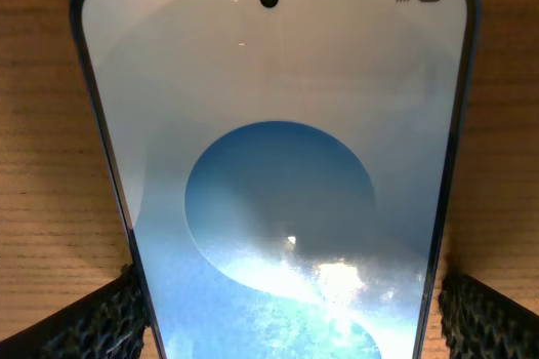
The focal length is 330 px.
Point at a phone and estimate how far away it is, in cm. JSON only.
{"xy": [279, 95], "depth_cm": 6.6}
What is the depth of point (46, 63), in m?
0.07
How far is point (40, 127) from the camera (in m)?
0.08
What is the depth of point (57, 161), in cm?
8.0
